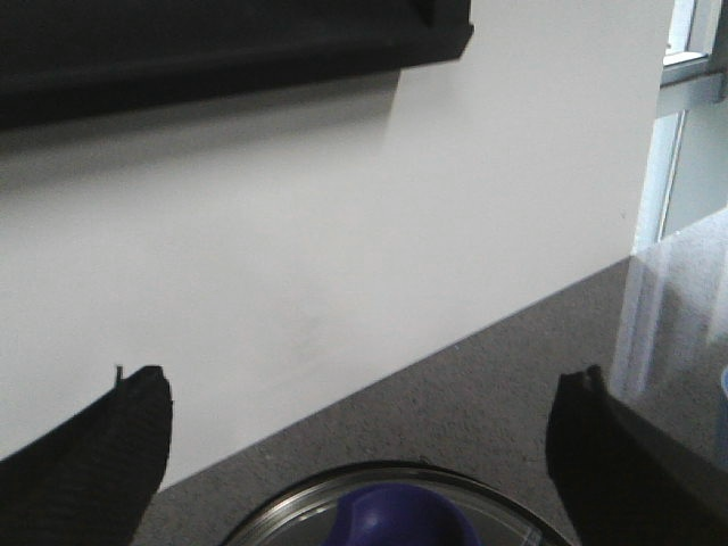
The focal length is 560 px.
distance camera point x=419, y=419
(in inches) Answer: 19.9 in
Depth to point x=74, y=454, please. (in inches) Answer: 3.0 in
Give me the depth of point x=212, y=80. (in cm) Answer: 30.2 cm
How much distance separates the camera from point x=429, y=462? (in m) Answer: 0.464 m
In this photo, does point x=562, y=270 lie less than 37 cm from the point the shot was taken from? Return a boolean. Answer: false
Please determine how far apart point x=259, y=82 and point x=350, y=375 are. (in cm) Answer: 30.5 cm
